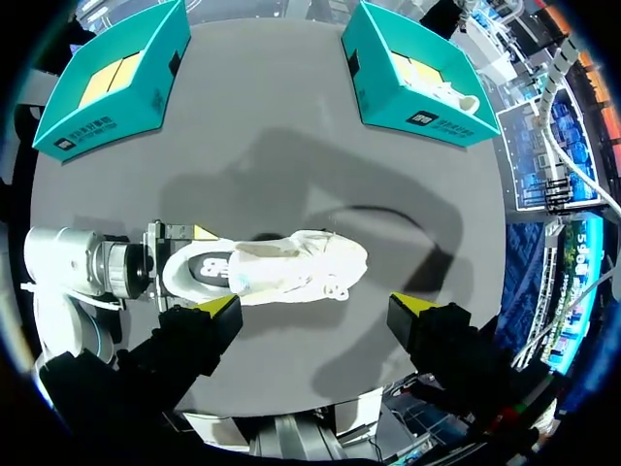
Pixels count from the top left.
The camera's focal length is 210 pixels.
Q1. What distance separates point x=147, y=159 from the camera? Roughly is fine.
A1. 269 mm.

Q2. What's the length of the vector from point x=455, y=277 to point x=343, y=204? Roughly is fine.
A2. 366 mm.

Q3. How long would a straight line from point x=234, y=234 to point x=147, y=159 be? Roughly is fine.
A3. 226 mm.

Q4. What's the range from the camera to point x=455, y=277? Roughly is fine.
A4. 431 mm.

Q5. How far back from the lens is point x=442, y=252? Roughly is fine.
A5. 418 mm.

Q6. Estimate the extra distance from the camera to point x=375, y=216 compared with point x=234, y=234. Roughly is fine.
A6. 63 mm.

